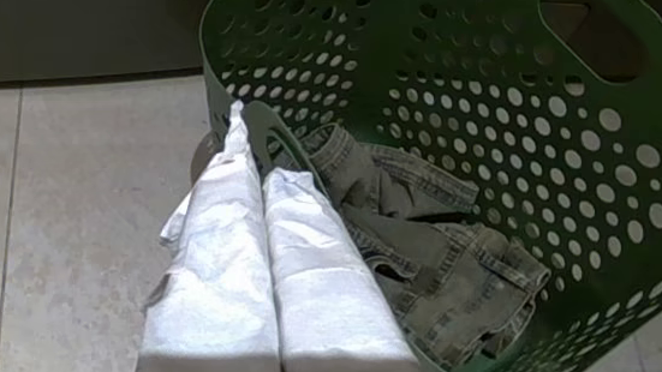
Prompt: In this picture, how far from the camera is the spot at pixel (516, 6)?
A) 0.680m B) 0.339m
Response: A)

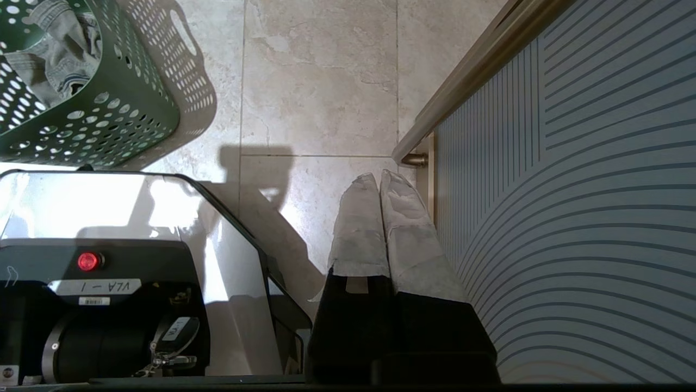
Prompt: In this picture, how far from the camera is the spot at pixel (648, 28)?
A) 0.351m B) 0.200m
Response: B)

